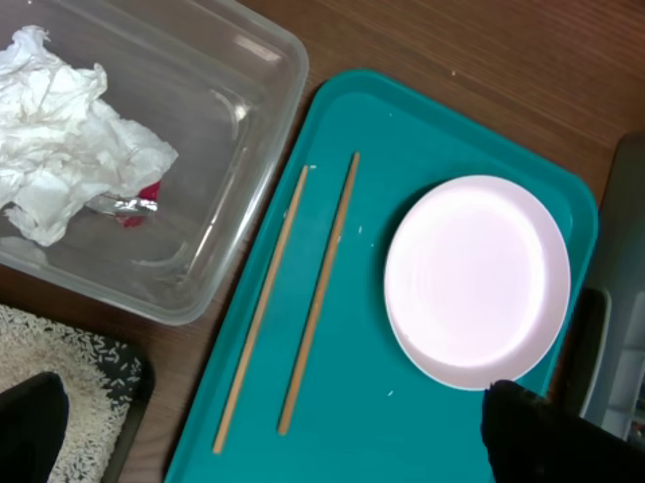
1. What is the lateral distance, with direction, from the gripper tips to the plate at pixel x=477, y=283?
18.4 centimeters right, approximately.
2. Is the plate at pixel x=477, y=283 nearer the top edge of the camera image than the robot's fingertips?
Yes.
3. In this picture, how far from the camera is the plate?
It's about 40.0 centimeters away.
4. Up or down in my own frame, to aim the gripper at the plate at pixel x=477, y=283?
The gripper should go down.
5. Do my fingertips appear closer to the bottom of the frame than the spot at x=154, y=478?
No.
